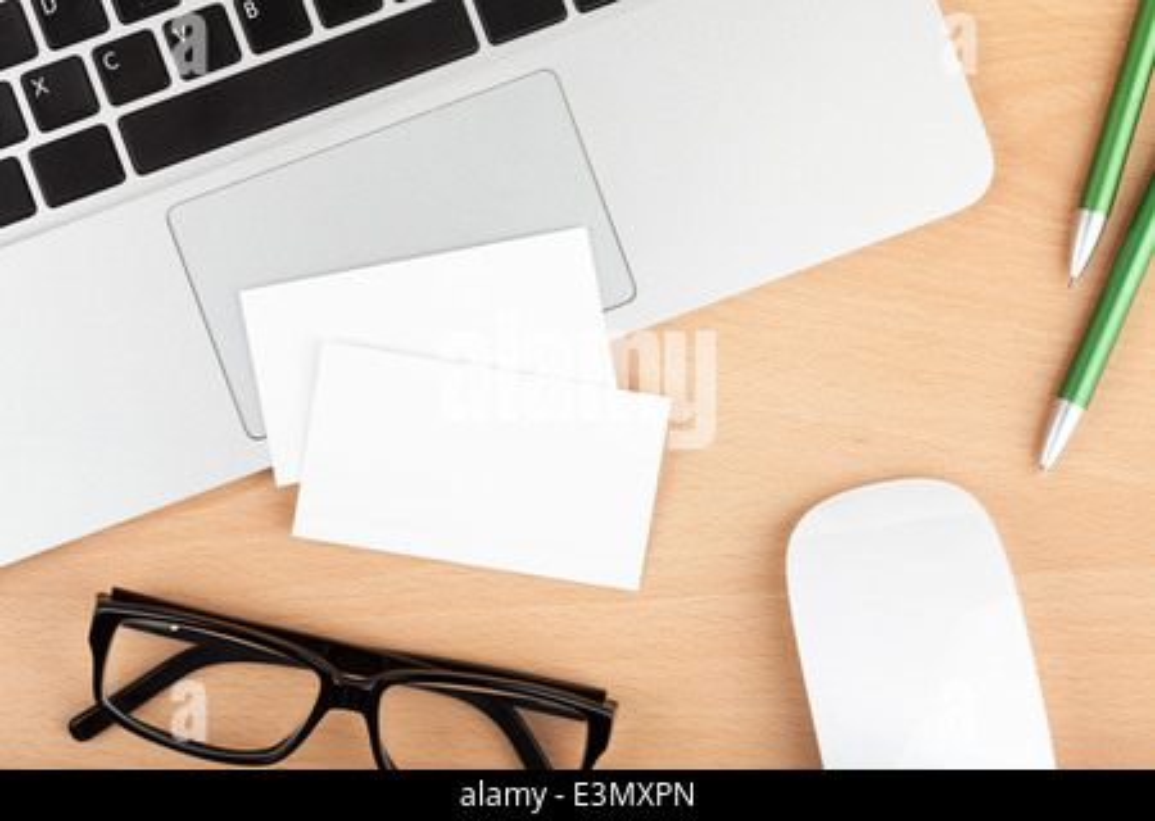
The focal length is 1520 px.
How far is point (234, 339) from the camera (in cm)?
38.9
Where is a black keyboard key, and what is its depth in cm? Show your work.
Pixel: (78, 165)
Edge pixels: (39, 180), (114, 152)
Size in the image = √((114 − 39)² + (180 − 152)²) = 80 px
Actual size ≈ 2.0 cm
Depth = focal length × actual size ÷ size in the image = 1520 × 2.0 ÷ 80 = 38.0 cm
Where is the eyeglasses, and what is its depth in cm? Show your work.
Pixel: (316, 678)
Edge pixels: (96, 663), (609, 735)
Size in the image = √((609 − 96)² + (735 − 663)²) = 518 px
Actual size ≈ 13.7 cm
Depth = focal length × actual size ÷ size in the image = 1520 × 13.7 ÷ 518 = 40.2 cm
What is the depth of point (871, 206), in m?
0.383
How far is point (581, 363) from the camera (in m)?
0.388
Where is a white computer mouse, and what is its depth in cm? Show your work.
Pixel: (915, 634)
Edge pixels: (850, 491), (974, 768)
Size in the image = √((974 − 850)² + (768 − 491)²) = 303 px
Actual size ≈ 7.5 cm
Depth = focal length × actual size ÷ size in the image = 1520 × 7.5 ÷ 303 = 37.6 cm
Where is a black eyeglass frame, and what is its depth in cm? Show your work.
Pixel: (337, 686)
Edge pixels: (96, 660), (614, 711)
Size in the image = √((614 − 96)² + (711 − 660)²) = 521 px
Actual size ≈ 13.5 cm
Depth = focal length × actual size ÷ size in the image = 1520 × 13.5 ÷ 521 = 39.4 cm
